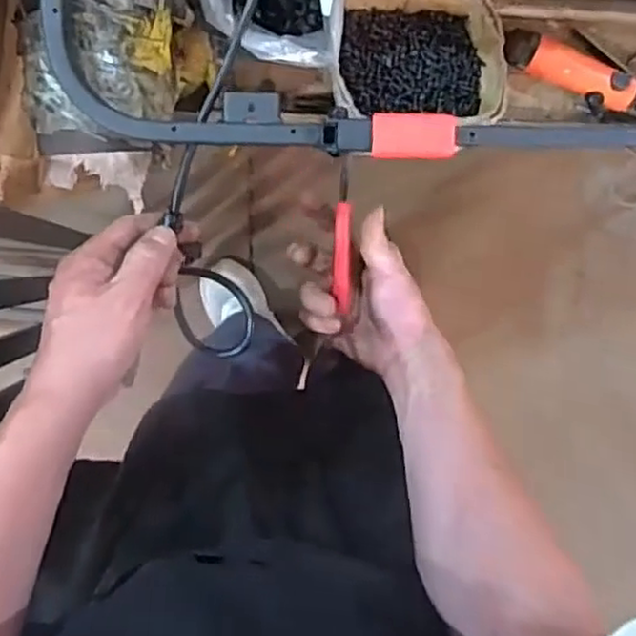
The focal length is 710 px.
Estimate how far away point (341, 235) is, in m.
0.620
